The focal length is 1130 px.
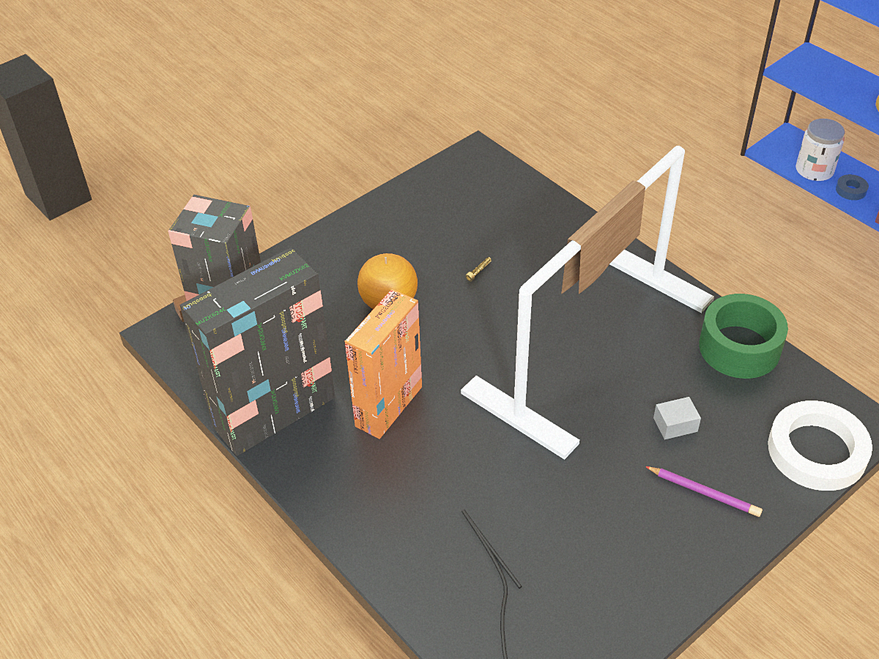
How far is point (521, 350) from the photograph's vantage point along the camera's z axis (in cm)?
129.3

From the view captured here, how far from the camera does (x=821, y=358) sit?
2.300 m

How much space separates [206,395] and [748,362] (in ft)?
2.185

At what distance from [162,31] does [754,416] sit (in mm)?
2300

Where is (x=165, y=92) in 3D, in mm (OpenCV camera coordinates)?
(-715, -618, 2956)

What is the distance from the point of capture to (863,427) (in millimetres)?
1351

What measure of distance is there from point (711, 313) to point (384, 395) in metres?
0.436

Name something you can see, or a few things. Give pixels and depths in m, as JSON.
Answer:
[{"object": "block", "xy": [677, 418], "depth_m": 1.361}]

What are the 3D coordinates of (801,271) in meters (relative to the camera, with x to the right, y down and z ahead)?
(0.789, -0.127, 2.469)

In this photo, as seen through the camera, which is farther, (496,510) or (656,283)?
(656,283)

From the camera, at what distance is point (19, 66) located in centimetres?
244.2

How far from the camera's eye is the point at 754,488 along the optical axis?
1.324m

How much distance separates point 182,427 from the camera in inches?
87.07

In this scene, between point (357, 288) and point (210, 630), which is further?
point (210, 630)

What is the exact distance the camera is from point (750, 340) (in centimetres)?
147.9

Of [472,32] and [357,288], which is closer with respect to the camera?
[357,288]

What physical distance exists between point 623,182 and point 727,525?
4.937ft

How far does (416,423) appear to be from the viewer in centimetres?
139.7
